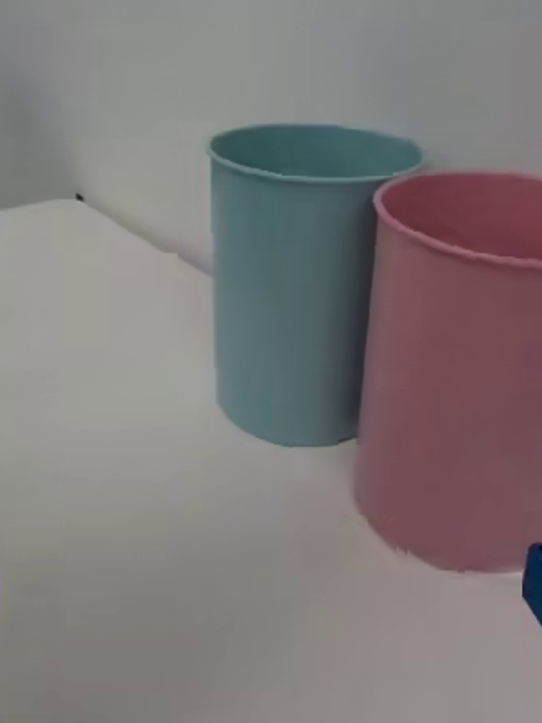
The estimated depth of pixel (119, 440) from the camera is 568 mm.
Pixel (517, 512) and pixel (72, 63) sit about 838 mm from each other.
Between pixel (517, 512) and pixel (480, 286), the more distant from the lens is pixel (517, 512).
